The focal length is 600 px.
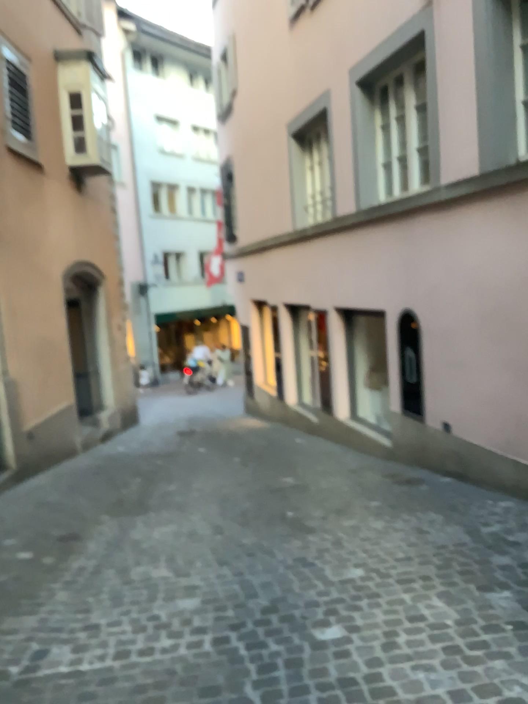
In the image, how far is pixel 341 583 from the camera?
3164mm

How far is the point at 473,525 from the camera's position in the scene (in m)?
3.88

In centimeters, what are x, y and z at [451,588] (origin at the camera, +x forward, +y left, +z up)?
(293, -93, -120)

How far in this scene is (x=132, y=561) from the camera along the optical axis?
389 cm

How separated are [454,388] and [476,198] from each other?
5.03ft

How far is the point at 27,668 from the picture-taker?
2668 mm

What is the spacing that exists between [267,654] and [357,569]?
960 mm

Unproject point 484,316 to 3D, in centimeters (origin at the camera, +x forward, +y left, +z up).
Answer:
(464, -172, 22)

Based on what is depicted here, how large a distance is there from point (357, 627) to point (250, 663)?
20.1 inches

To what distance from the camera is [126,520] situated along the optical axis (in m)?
4.83

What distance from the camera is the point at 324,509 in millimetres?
4621

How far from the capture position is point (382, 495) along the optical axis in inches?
191

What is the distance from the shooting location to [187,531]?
4406 millimetres

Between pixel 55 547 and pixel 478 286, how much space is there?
371cm

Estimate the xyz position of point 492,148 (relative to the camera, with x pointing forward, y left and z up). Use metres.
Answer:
(4.34, -1.67, 1.43)

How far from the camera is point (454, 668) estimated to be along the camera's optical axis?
225 cm

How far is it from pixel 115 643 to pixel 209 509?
2.17 metres
